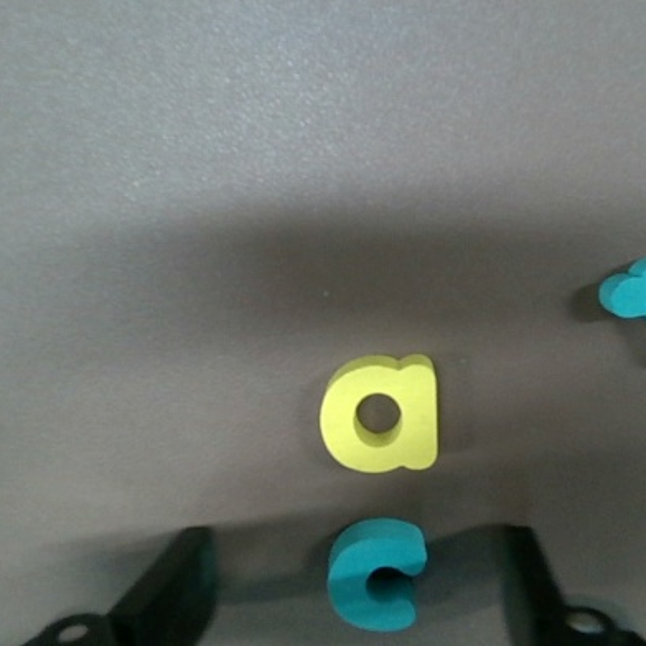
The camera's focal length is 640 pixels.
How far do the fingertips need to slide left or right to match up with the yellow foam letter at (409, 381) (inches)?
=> Right: 0.5 inches.
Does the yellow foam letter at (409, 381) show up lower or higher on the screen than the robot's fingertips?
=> Higher.
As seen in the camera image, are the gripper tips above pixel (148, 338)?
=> No.
